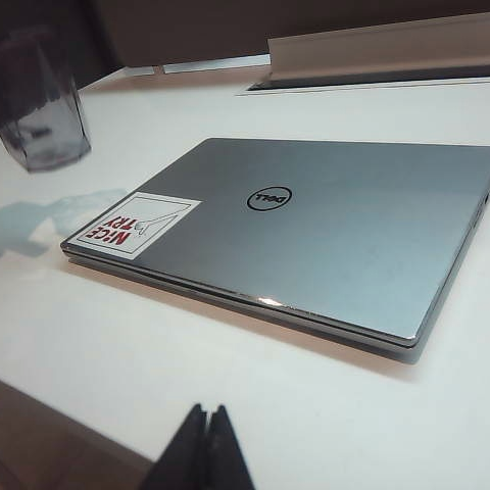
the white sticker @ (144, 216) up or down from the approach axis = down
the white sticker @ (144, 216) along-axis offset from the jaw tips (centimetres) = 31.6
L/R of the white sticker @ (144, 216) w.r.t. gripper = left
